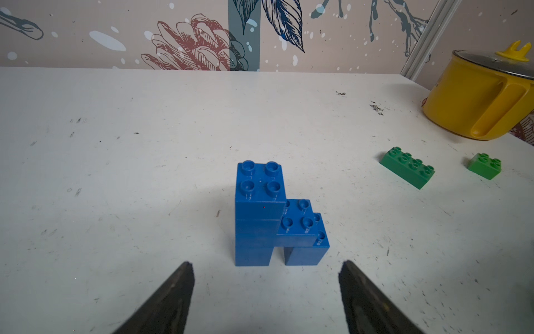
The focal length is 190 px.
> Tell me whether the square blue lego brick at (260, 190) or the small blue brick at (249, 255) is closer to the end effector's fingertips.
the square blue lego brick
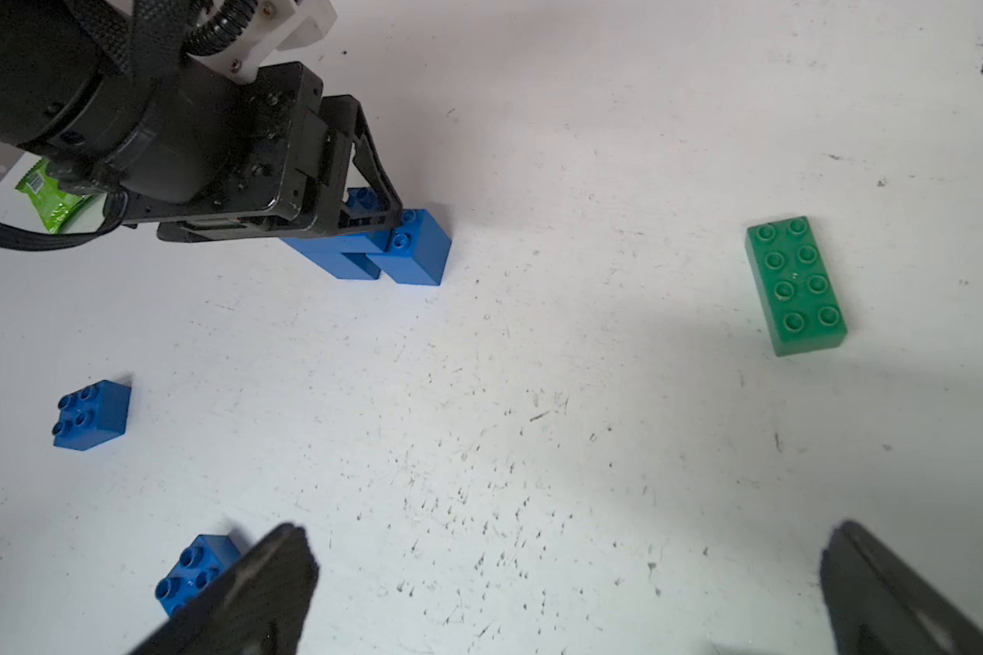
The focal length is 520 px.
> Tell me whether the small blue brick at (93, 410) or the green oblong studded brick at (800, 307) is closer to the end effector's fingertips.
the green oblong studded brick
